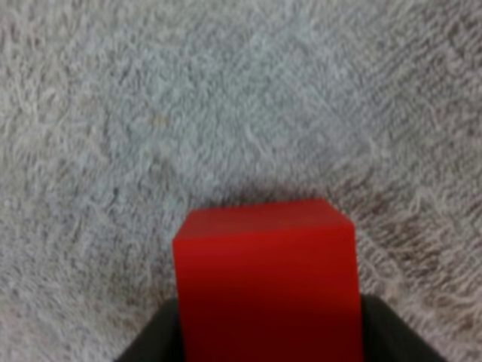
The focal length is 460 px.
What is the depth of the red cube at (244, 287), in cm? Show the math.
Actual size ~ 3.8 cm
Endpoints: (178, 292), (358, 279)
Size in the image = sqrt((358 - 178)**2 + (292 - 279)**2) = 180 px
Depth = focal length * actual size / size in the image = 460 * 3.8 / 180 = 9.7 cm
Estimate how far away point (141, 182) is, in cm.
15.2
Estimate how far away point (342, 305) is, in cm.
9.7
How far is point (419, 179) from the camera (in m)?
0.141
